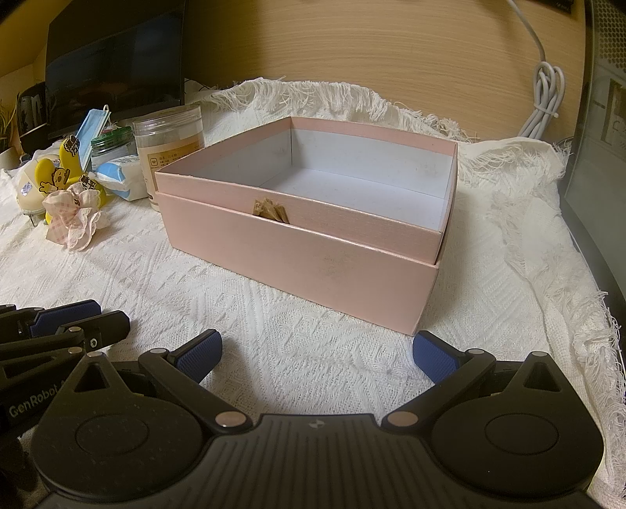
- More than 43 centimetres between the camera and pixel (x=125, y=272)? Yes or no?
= no
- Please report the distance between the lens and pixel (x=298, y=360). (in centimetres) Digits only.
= 14.9
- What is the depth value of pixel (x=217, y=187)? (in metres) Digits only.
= 0.164
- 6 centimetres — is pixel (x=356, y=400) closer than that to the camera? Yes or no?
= no
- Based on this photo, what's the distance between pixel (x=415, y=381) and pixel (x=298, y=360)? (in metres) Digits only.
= 0.063
